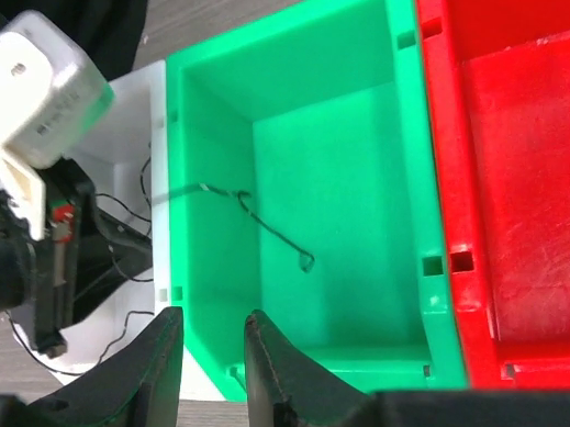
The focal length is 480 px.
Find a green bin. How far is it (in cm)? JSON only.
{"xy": [288, 136], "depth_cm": 28.7}
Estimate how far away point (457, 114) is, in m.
0.172
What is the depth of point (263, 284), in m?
0.284
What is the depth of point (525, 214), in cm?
21.9
